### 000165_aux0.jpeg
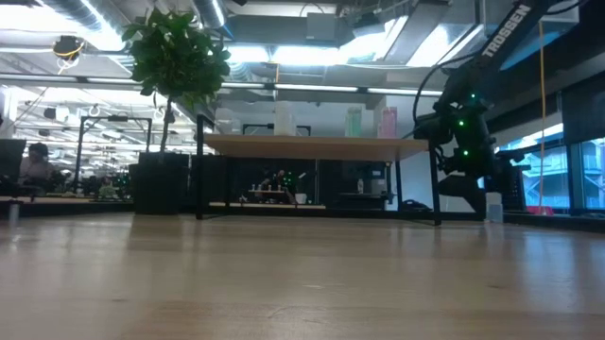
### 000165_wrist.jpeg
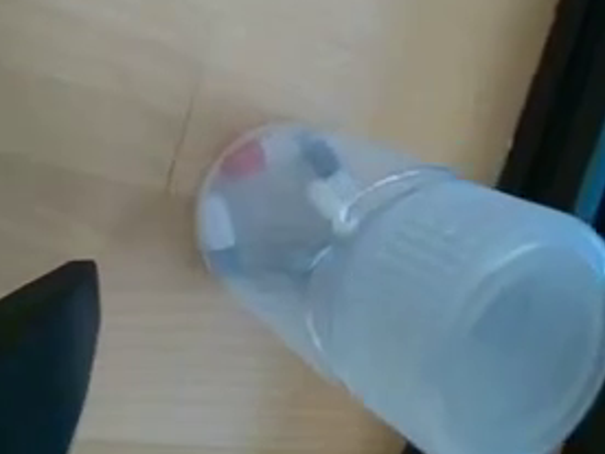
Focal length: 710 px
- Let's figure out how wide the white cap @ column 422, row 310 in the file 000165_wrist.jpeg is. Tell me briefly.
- 1.4 in or so.
